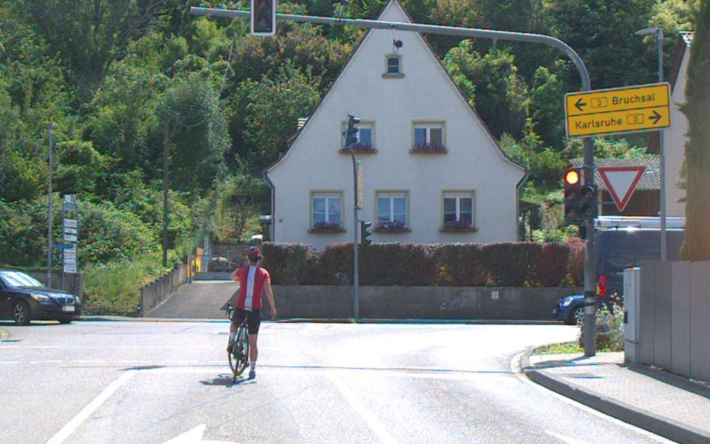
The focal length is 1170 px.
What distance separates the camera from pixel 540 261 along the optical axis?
4066cm

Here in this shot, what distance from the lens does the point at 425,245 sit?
4085 centimetres

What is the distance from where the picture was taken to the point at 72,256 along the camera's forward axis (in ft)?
136

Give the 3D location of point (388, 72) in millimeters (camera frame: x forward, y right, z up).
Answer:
(46485, 1310, 5613)

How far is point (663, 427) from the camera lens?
1155 cm

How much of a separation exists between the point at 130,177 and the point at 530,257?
85.5ft

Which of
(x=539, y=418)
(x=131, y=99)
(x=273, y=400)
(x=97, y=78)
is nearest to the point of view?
(x=539, y=418)

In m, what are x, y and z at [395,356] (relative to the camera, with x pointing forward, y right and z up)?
(19.15, 0.67, -2.10)

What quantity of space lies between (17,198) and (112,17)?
34.3 m

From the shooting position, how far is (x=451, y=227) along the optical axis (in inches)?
1809

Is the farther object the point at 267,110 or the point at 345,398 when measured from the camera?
the point at 267,110

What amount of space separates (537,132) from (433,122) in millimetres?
33108

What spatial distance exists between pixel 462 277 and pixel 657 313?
23.8 m

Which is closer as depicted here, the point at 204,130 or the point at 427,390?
the point at 427,390

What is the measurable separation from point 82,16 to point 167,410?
68.4m

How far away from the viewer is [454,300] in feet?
133

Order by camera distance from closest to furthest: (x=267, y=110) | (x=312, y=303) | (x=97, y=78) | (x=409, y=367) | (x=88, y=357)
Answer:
(x=409, y=367) < (x=88, y=357) < (x=312, y=303) < (x=267, y=110) < (x=97, y=78)

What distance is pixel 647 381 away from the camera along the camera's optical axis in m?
14.5

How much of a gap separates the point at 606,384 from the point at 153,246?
4326 centimetres

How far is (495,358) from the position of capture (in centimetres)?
1949

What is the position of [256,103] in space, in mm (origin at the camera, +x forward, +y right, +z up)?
(76575, -6429, 7428)

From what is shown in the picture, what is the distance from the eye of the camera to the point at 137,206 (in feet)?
191

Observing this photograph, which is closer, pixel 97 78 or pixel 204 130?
pixel 204 130
